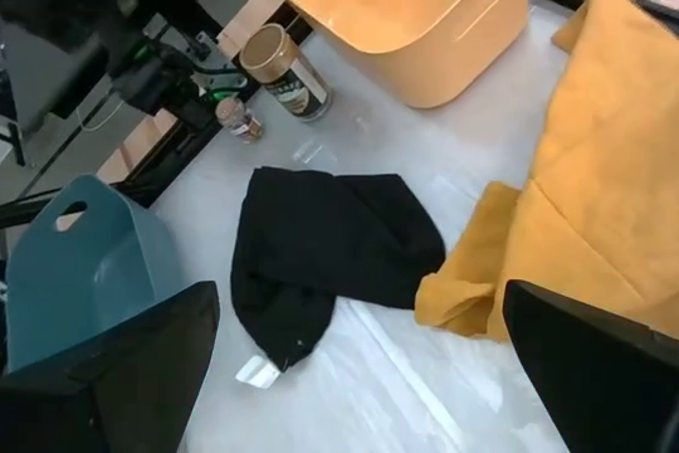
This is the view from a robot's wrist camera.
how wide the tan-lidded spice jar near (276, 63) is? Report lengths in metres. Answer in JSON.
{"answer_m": 0.053}
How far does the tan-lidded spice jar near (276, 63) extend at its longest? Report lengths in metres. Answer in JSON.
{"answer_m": 0.118}
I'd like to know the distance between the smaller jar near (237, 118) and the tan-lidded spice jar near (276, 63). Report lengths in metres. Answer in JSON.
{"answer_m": 0.115}
